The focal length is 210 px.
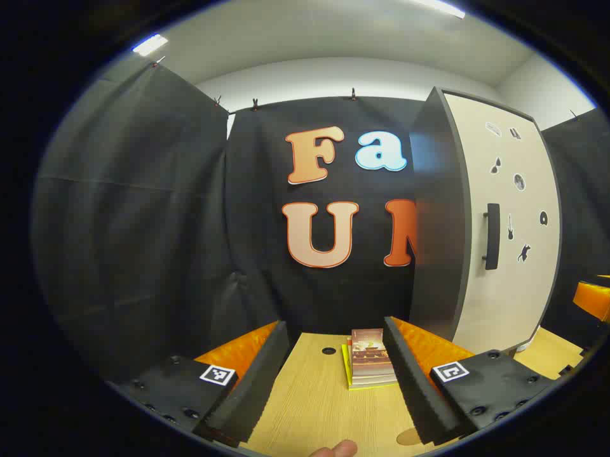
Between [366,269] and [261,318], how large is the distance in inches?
23.03

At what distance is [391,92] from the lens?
849mm

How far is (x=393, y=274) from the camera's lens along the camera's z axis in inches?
31.25

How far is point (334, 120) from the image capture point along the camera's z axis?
899 millimetres

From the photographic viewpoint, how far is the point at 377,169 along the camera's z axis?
835mm

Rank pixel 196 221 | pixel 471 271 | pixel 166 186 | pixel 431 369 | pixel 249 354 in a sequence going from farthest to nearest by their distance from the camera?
pixel 196 221 > pixel 166 186 > pixel 471 271 > pixel 249 354 > pixel 431 369

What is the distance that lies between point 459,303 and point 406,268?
1.577 feet

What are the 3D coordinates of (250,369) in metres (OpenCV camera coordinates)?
(-0.032, 0.081, 0.080)

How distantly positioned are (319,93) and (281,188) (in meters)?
0.659

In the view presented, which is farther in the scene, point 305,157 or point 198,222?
point 305,157

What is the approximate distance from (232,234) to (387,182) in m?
0.740

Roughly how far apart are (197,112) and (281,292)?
3.465 ft

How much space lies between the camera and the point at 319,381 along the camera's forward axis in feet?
1.634

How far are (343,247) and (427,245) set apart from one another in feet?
1.259

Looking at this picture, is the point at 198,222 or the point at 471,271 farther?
the point at 198,222

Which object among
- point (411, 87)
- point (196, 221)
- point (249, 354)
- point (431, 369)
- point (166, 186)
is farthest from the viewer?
point (411, 87)

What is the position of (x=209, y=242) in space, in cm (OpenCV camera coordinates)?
(-40.8, 6.2, 80.4)

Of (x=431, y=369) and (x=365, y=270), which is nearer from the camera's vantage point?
(x=431, y=369)

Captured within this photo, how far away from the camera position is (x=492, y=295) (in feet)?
0.917

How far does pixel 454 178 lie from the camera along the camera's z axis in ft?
1.125

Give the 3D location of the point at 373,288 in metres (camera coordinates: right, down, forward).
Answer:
(0.288, 0.296, 0.819)

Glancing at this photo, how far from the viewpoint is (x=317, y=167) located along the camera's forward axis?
898 mm

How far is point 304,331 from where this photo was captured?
0.914m
